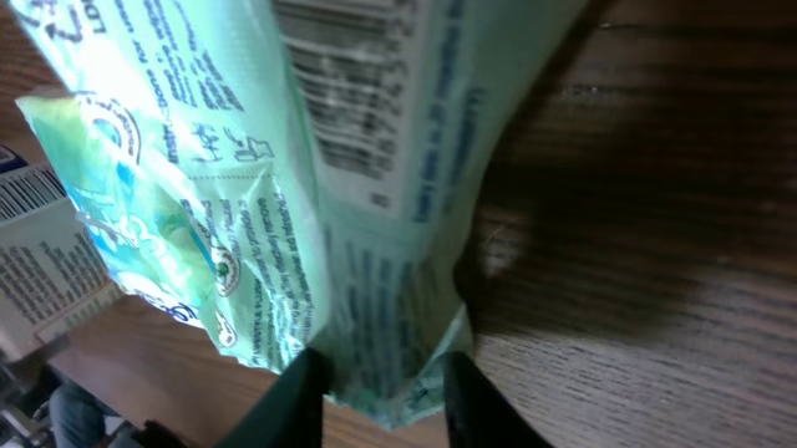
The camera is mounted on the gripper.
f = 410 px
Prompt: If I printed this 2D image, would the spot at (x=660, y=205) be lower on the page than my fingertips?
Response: No.

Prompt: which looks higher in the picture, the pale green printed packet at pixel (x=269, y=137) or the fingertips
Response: The pale green printed packet at pixel (x=269, y=137) is higher in the picture.

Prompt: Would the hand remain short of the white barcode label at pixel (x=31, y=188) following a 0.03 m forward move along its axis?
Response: Yes

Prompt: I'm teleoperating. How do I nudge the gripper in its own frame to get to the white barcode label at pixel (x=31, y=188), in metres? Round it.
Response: Shift 0.11 m to the left, 0.03 m up and 0.04 m forward.

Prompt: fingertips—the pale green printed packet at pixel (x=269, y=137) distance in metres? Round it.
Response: Something like 0.06 m.

